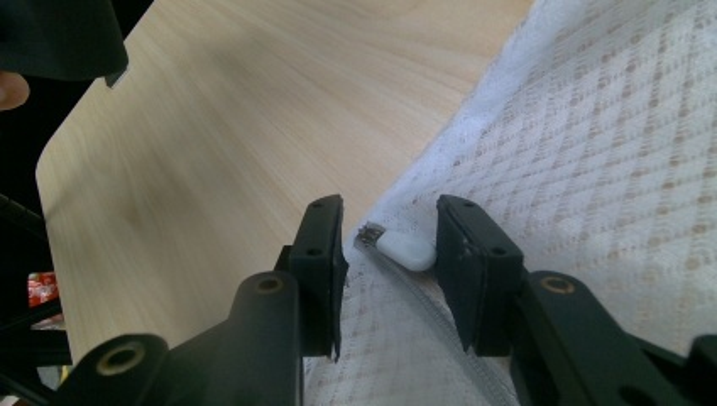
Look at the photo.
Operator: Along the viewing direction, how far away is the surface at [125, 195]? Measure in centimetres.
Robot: I'd say 22.1 centimetres.
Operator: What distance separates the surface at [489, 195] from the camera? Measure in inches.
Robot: I'd say 4.5 inches.
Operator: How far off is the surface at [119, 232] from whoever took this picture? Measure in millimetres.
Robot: About 212 millimetres from the camera.
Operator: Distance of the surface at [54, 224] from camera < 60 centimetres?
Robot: Yes
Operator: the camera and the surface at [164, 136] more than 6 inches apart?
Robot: Yes
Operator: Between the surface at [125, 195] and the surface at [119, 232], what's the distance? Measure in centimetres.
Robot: 2.3 centimetres or so.
